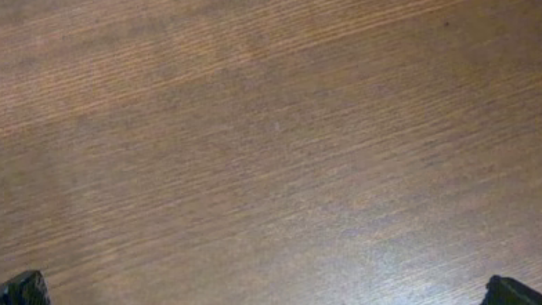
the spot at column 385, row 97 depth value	12.3 inches
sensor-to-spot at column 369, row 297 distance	12.2 inches
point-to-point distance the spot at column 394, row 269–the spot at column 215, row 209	5.1 inches
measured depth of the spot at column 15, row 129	10.8 inches
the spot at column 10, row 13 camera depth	10.8 inches
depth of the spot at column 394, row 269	12.3 inches
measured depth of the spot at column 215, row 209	11.6 inches
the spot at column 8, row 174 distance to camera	10.8 inches
